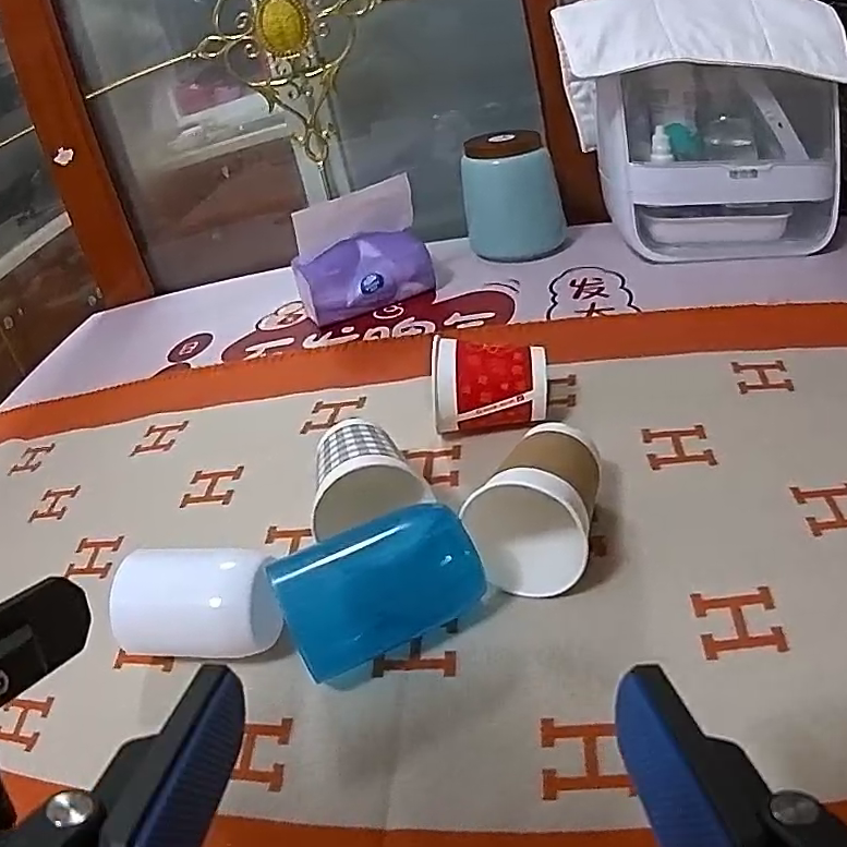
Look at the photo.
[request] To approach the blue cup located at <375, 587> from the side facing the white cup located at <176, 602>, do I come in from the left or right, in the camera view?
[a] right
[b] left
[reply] b
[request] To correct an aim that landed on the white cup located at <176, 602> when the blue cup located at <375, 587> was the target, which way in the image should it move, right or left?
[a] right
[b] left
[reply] a
